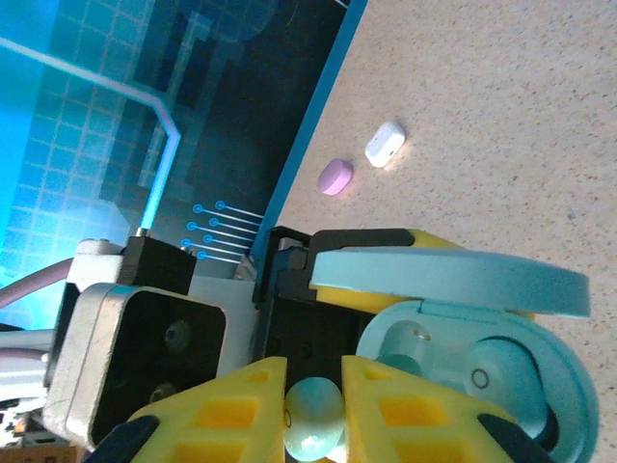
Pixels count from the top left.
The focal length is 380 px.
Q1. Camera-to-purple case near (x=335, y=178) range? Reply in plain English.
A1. That's 55.2 cm.

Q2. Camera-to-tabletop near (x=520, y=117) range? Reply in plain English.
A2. That's 36.7 cm.

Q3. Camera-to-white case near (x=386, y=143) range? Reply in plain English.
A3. That's 48.6 cm.

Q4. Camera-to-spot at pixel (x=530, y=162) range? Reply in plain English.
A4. That's 34.9 cm.

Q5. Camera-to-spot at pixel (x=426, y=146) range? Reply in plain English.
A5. That's 45.7 cm.

